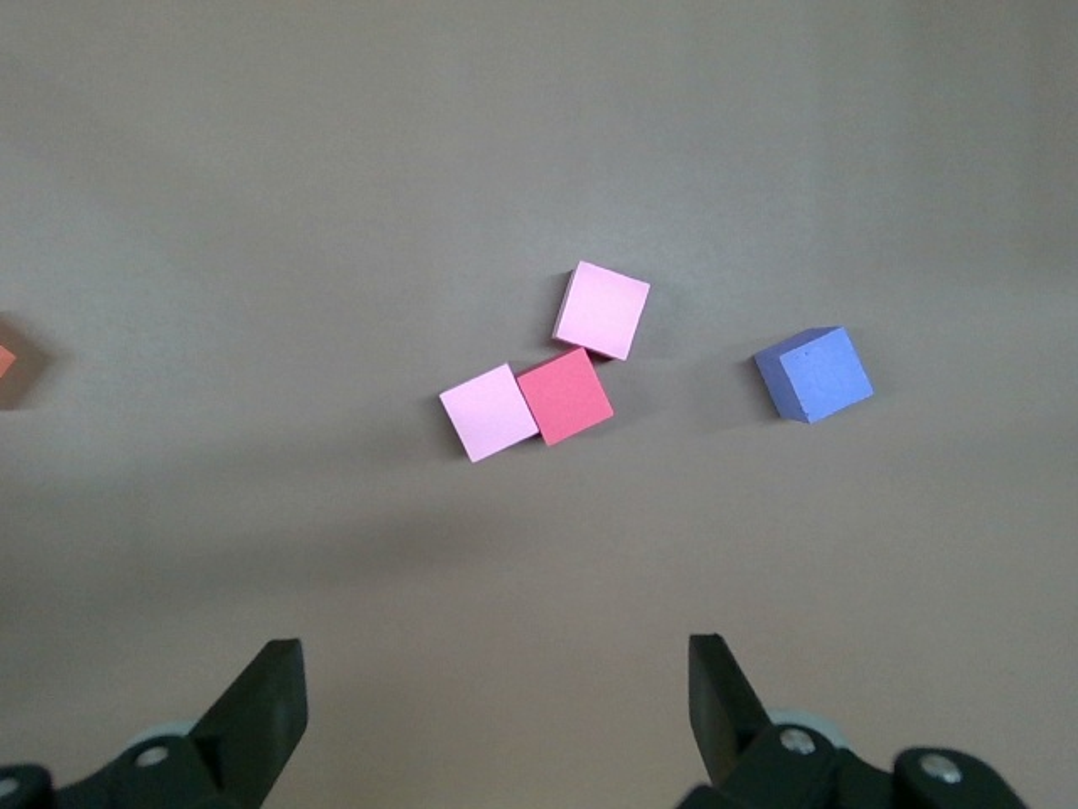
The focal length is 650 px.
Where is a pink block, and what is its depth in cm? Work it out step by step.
Location: (603, 299)
Edge pixels: (588, 348), (614, 271)
Span in the image = sqrt((614 - 588)**2 + (348 - 271)**2) = 81 px
True span ~ 6.2 cm
Depth = focal length * true span / span in the image = 650 * 6.2 / 81 = 49.8 cm
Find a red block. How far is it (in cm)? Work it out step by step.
Location: (563, 391)
Edge pixels: (548, 360), (582, 430)
Span in the image = sqrt((582 - 548)**2 + (430 - 360)**2) = 78 px
True span ~ 6.1 cm
Depth = focal length * true span / span in the image = 650 * 6.1 / 78 = 50.8 cm
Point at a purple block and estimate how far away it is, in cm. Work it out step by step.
Location: (814, 375)
Edge pixels: (772, 394), (856, 355)
Span in the image = sqrt((856 - 772)**2 + (394 - 355)**2) = 93 px
True span ~ 7.3 cm
Depth = focal length * true span / span in the image = 650 * 7.3 / 93 = 51.0 cm
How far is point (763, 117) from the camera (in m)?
0.56
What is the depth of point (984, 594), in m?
0.61
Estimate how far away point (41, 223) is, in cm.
54.5
